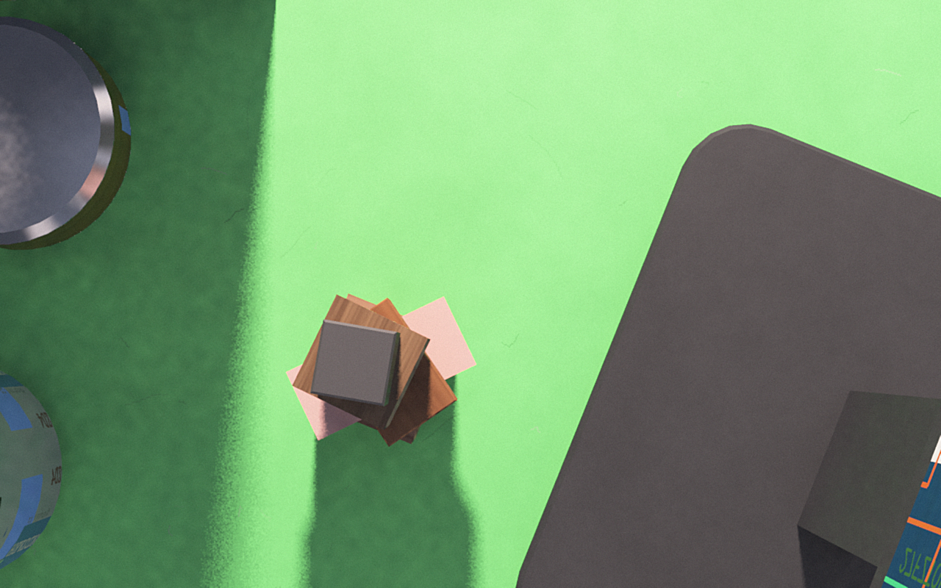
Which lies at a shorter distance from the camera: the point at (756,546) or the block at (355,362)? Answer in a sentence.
Comparing the point at (756,546) with the block at (355,362), the nearer to the camera is the block at (355,362).
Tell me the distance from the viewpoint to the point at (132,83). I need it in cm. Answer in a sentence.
From the look of it, the point at (132,83) is 56.1 cm from the camera.
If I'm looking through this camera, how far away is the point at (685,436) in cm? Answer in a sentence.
The estimated depth of the point at (685,436) from the camera is 54.5 cm.
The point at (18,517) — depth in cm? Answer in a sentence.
Looking through the camera, the point at (18,517) is about 50.3 cm away.
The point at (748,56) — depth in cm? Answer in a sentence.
The camera sees the point at (748,56) at a depth of 56.1 cm.
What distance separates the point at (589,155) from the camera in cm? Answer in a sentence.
The picture puts the point at (589,155) at a depth of 55.9 cm.
